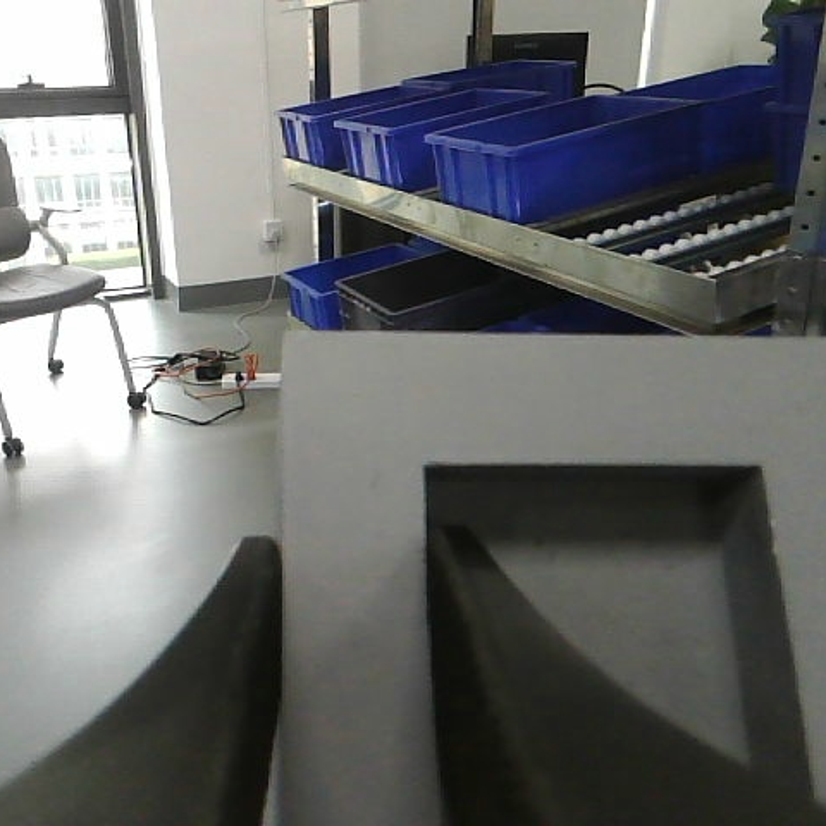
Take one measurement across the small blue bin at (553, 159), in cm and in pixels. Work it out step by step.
Real size ~ 52.7 cm
Edges: (441, 188), (697, 124)
Apparent size = sqrt((697 - 441)**2 + (188 - 124)**2) = 264 px
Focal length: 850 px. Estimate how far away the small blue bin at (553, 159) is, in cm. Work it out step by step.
Depth = focal length * real size / apparent size = 850 * 52.7 / 264 = 169.7 cm
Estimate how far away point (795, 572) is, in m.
0.118
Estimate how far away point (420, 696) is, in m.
0.109
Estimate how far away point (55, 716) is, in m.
1.540
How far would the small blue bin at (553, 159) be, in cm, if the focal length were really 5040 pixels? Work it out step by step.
Depth = focal length * real size / apparent size = 5040 * 52.7 / 264 = 1006.1 cm
